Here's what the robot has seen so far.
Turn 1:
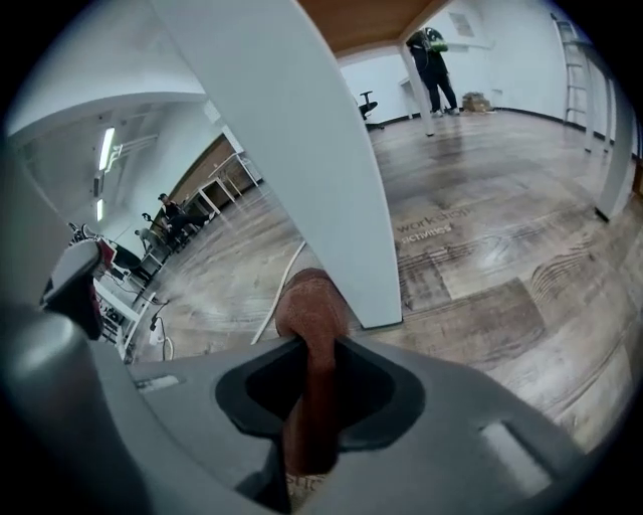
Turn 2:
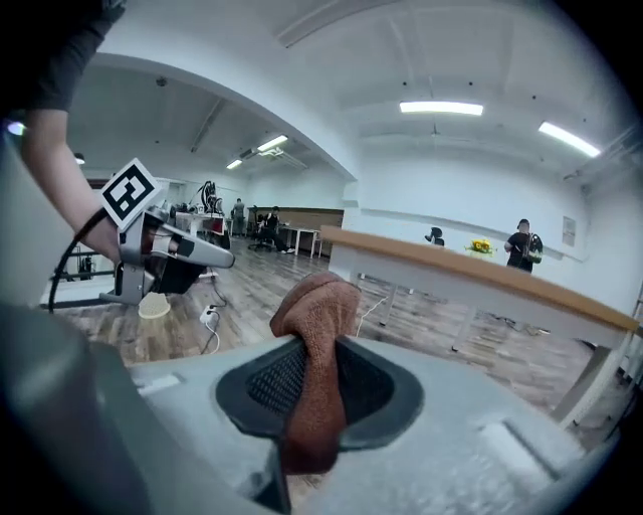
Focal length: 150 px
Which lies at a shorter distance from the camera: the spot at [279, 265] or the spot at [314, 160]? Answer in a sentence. The spot at [279, 265] is nearer.
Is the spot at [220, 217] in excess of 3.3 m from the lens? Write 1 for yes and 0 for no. 0
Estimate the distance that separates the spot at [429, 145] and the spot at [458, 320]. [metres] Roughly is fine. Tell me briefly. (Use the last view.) Estimated: 3.4 m.
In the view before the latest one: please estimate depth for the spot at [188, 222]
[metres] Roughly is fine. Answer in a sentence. I'd estimate 2.6 m.
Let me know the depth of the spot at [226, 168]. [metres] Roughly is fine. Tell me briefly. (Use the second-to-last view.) About 2.6 m.
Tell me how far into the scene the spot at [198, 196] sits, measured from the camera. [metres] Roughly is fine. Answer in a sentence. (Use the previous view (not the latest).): The spot at [198, 196] sits about 3.1 m away.
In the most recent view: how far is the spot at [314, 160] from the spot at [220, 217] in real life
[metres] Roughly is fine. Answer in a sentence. That's roughly 3.9 m.
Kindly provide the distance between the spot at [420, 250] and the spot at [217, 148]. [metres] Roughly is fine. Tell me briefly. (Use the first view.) 4.1 m or so.
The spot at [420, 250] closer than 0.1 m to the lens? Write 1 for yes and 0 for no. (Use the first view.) 0
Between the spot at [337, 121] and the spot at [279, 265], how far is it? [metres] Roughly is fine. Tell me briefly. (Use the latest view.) Straight line: 3.0 m.
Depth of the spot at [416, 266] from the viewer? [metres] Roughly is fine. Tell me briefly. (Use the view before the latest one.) Roughly 0.2 m.
